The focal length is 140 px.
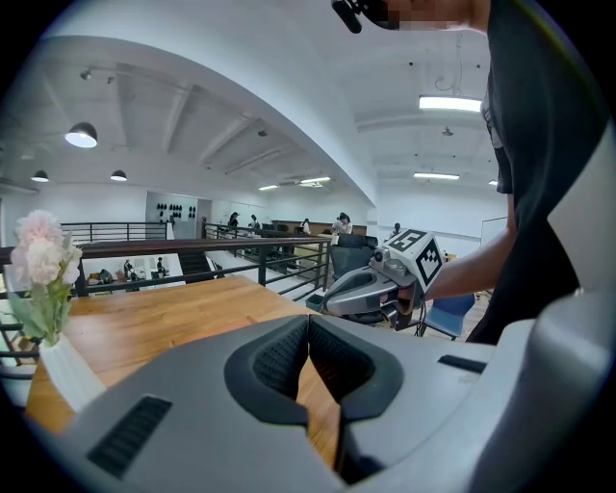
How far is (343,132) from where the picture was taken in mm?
2520

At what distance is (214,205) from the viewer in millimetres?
5716

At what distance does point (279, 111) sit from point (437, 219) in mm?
6392

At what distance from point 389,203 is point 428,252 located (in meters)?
6.550

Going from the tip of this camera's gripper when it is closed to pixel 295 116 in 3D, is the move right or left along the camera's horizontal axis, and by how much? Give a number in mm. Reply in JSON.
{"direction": "left", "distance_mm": 166}

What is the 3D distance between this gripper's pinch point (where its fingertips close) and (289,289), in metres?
1.845

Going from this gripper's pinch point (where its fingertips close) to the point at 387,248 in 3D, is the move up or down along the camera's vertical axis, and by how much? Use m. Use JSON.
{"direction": "up", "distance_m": 0.048}

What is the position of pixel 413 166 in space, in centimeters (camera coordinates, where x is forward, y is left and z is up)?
(416.0, -376.5, 286.1)

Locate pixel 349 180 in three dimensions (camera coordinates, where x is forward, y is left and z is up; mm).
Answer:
(3148, -966, 1520)

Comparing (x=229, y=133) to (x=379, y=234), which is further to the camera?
(x=379, y=234)

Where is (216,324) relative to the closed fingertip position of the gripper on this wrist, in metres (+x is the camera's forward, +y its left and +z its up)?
(0.354, 0.362, -0.252)

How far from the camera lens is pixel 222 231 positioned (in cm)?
524.1

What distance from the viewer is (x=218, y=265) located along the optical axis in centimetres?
481.0

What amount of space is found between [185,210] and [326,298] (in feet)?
26.132

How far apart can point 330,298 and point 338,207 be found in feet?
21.225

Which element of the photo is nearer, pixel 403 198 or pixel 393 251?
pixel 393 251

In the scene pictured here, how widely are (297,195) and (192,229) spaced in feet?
17.267

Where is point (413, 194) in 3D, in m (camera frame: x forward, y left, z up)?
(4.989, -4.272, 2.069)

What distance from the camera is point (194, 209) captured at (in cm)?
575.9

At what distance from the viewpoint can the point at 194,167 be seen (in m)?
5.160

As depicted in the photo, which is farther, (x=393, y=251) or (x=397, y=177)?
(x=397, y=177)

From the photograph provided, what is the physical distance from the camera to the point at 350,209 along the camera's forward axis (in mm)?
6226

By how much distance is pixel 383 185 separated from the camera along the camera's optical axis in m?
5.594

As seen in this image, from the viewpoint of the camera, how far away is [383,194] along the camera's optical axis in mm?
5648

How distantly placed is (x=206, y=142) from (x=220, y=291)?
6020 millimetres

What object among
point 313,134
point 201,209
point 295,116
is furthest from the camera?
point 201,209

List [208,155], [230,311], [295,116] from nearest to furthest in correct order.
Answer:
[230,311] < [295,116] < [208,155]
